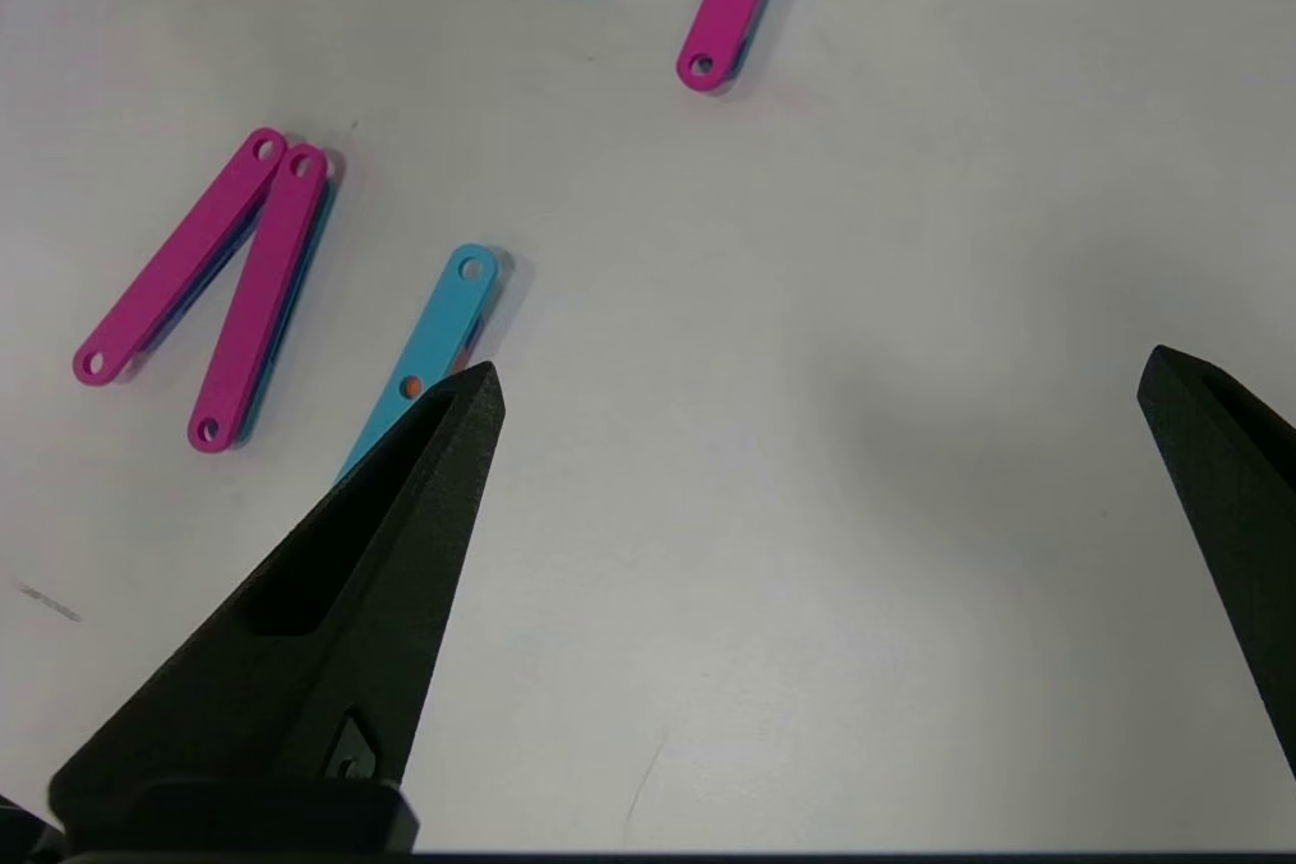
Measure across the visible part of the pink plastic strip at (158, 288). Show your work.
True size ~ 12.9 cm
Edges: (84, 382), (281, 136)
Size in the image = sqrt((281 - 84)**2 + (382 - 136)**2) = 315 px
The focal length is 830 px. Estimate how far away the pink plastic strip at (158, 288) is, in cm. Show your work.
Distance = focal length * true size / size in the image = 830 * 12.9 / 315 = 34.0 cm
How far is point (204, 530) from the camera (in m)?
0.330
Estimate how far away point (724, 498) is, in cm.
29.7
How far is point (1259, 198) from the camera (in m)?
0.284
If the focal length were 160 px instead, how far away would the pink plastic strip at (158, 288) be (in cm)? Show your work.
Distance = focal length * true size / size in the image = 160 * 12.9 / 315 = 6.6 cm
